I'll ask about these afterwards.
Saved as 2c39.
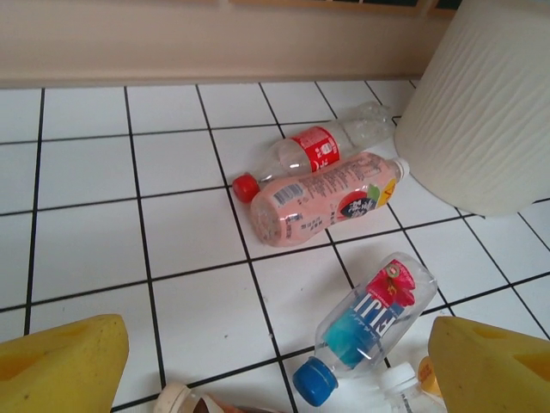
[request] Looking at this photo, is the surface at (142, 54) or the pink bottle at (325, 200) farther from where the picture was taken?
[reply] the surface at (142, 54)
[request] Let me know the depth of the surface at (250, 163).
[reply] about 43.8 cm
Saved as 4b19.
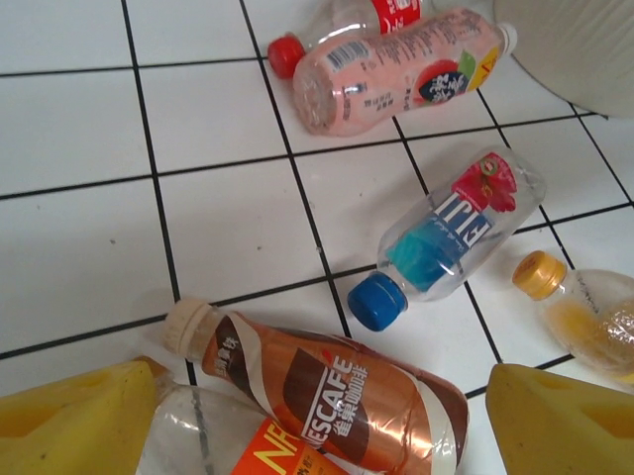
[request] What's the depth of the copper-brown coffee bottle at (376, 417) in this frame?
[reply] about 18.6 cm
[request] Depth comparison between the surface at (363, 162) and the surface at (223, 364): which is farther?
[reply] the surface at (363, 162)
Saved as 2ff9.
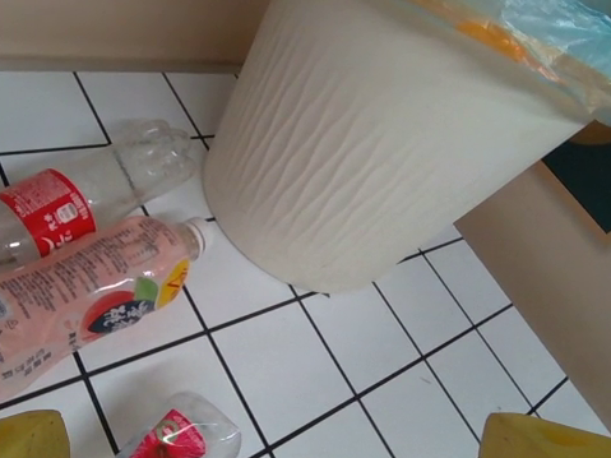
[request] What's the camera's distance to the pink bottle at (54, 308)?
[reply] about 28.3 cm
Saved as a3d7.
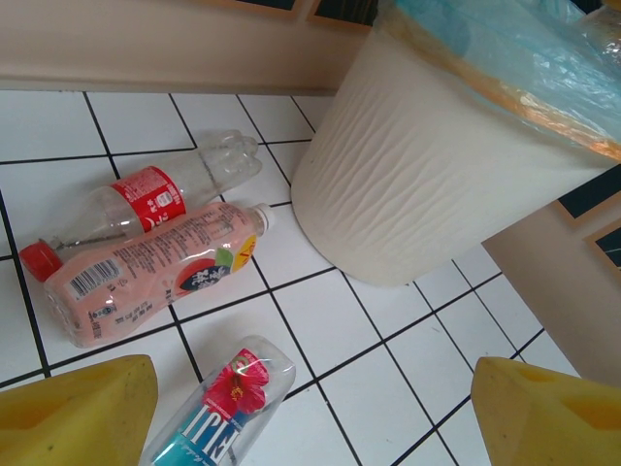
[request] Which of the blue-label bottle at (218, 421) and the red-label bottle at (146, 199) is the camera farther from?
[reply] the red-label bottle
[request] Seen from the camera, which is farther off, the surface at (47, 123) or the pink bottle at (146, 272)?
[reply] the surface at (47, 123)
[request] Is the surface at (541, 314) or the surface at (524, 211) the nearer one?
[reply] the surface at (524, 211)
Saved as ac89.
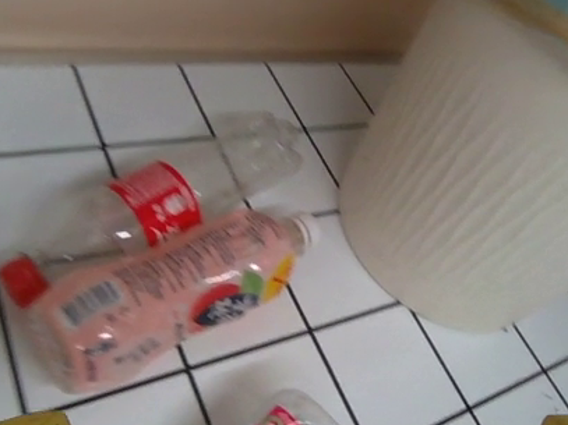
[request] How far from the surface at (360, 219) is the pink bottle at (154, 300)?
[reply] about 19.3 cm
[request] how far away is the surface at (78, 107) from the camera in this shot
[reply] about 47.2 cm
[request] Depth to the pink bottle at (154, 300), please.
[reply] about 32.1 cm
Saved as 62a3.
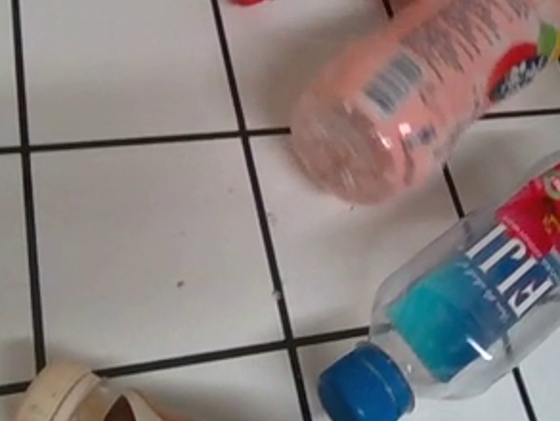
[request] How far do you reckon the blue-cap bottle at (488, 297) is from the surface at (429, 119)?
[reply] about 7.5 cm
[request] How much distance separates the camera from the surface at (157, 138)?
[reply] about 34.6 cm
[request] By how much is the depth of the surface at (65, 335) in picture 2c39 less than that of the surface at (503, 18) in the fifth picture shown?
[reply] 21.6 cm
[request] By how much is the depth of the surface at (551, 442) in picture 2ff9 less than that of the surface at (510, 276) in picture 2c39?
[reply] 33.2 cm
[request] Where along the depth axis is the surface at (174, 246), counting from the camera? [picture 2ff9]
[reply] about 34.7 cm
